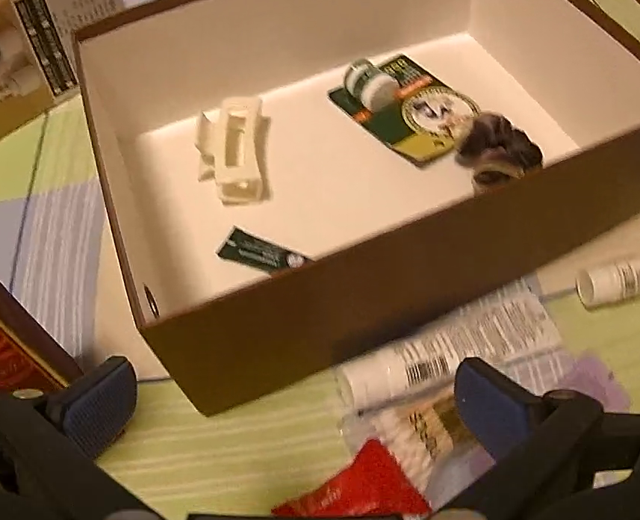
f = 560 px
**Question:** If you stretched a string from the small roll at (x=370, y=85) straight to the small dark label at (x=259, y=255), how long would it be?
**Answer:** 16.8 centimeters.

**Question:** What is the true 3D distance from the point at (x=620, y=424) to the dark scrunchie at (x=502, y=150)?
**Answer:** 31.9 centimeters.

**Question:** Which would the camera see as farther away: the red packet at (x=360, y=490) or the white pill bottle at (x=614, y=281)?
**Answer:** The white pill bottle.

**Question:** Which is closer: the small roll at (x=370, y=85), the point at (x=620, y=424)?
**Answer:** The point at (x=620, y=424).

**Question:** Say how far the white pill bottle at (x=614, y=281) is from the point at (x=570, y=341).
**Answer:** 5.0 centimeters.

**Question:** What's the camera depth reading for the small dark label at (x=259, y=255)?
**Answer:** 37.6 centimeters.

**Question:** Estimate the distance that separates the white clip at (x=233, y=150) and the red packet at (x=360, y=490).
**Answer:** 26.3 centimeters.

